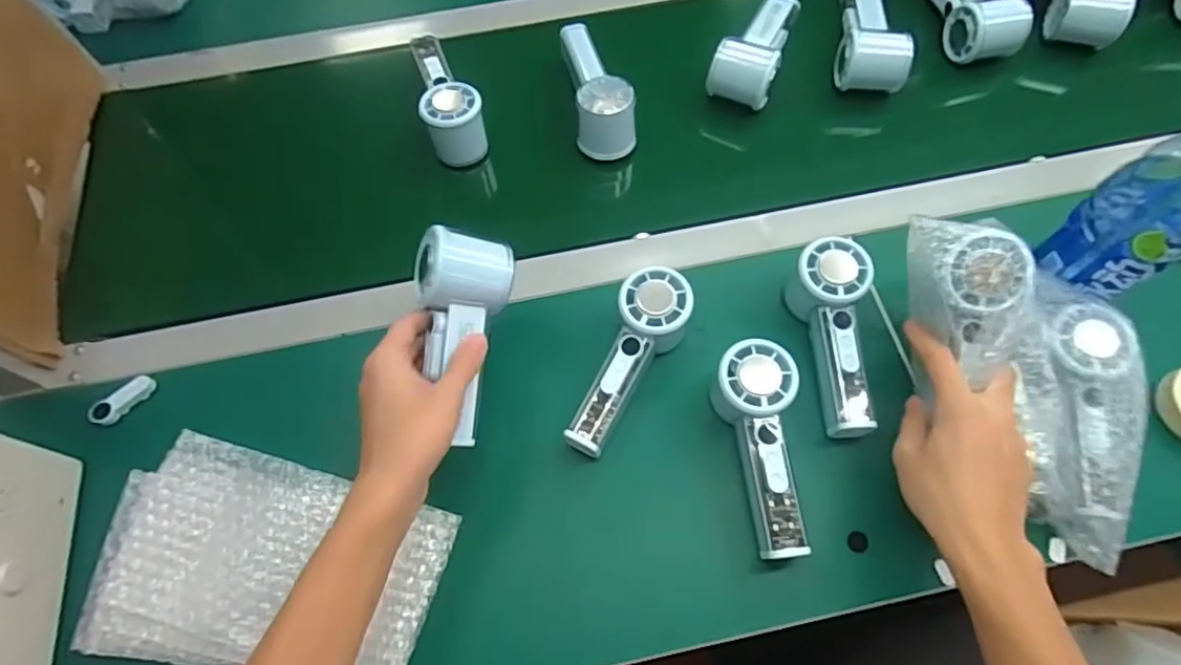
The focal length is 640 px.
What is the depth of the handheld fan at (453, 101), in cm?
63.7
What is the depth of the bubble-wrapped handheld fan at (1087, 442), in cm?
45.8
